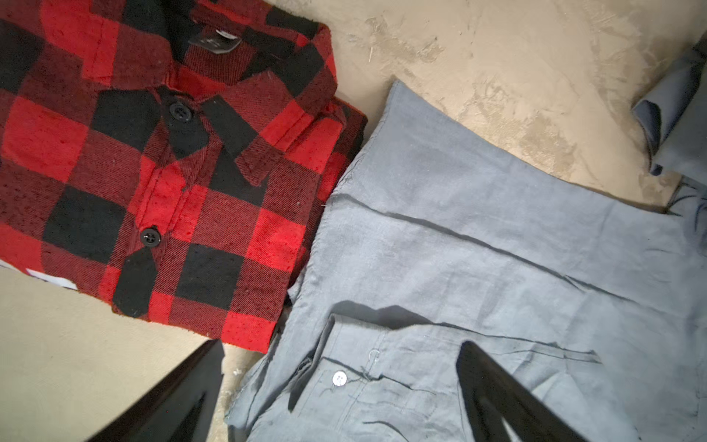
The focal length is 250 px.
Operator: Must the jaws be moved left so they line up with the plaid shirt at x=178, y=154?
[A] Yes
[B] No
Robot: A
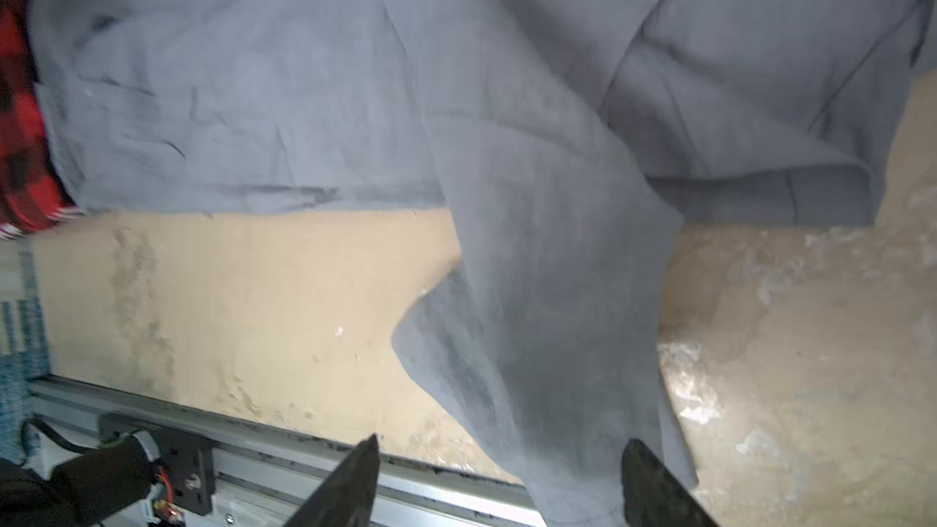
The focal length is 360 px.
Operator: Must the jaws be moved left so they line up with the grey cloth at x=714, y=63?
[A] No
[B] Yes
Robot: A
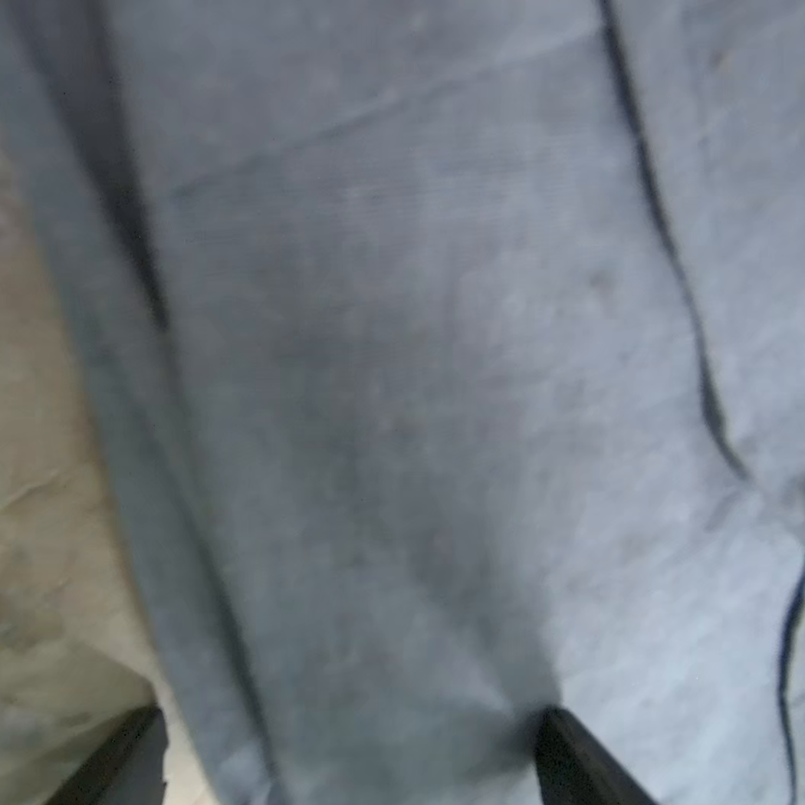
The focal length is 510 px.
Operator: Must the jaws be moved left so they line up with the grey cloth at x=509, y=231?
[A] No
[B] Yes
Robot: A
